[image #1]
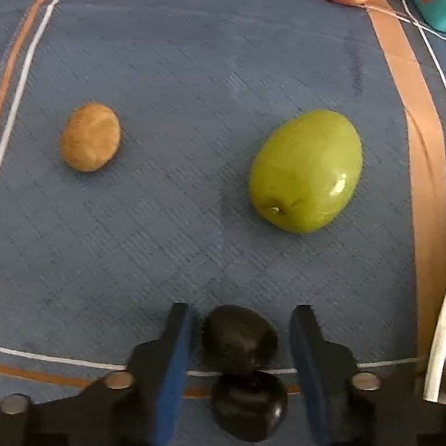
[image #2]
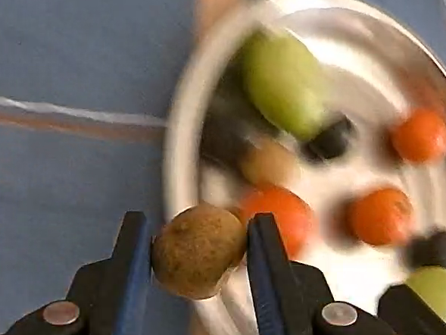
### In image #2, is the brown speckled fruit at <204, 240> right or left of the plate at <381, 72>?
left

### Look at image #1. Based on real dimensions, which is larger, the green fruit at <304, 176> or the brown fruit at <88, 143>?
green fruit

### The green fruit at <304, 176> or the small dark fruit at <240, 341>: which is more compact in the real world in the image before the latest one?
small dark fruit

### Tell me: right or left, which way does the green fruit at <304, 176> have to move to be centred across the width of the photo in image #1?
left

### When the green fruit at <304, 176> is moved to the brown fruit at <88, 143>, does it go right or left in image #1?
left

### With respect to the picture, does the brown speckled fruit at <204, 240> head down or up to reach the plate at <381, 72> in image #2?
up

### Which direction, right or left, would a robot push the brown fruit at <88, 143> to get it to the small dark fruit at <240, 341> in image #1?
right

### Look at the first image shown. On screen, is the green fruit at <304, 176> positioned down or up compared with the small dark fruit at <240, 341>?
up

